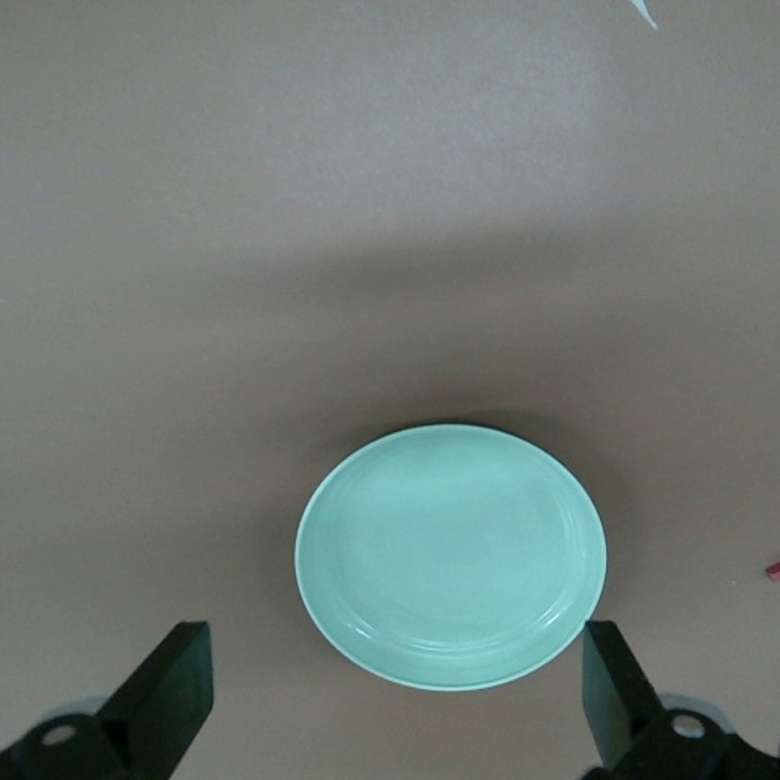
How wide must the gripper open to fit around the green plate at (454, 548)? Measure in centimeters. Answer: It measures about 19.5 centimeters.
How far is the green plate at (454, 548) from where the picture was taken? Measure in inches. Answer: About 16.5 inches from the camera.
